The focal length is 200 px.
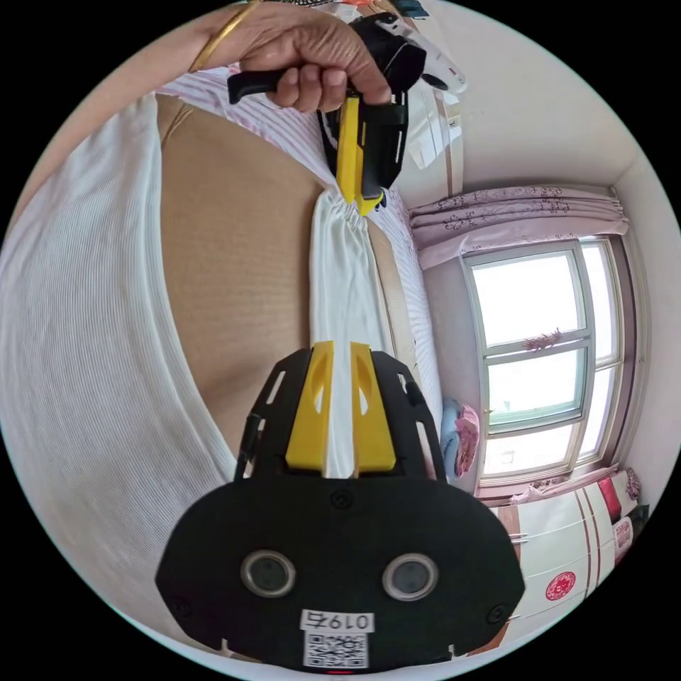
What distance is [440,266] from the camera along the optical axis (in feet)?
8.569

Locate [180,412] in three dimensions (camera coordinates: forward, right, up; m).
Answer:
(0.157, -0.158, -0.067)

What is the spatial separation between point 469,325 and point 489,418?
190.9 cm

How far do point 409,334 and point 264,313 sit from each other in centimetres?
107.9

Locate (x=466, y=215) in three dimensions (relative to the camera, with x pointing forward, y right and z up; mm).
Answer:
(2021, 1715, 1737)

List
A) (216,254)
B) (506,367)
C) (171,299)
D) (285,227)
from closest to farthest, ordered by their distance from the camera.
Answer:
(171,299)
(216,254)
(285,227)
(506,367)

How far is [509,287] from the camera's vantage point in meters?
2.515

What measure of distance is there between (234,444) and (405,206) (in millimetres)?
2941

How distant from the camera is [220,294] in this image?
0.226m

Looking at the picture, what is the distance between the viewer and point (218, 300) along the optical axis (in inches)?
8.74

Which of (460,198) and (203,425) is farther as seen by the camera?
(460,198)

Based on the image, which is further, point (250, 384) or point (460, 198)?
point (460, 198)

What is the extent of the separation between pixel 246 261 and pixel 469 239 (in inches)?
115.71

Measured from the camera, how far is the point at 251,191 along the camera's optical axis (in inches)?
10.59

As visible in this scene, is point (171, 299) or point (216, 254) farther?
point (216, 254)

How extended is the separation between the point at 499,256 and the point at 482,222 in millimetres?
860

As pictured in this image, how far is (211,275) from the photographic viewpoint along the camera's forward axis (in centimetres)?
21.2

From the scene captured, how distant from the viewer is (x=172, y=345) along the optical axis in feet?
0.522

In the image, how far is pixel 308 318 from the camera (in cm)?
38.8

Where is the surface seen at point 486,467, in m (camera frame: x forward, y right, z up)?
(3.118, 3.204, -2.633)

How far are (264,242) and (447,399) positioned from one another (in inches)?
132.67

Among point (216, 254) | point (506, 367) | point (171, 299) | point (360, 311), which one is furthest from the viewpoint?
point (506, 367)

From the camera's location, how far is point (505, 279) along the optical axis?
8.292 ft
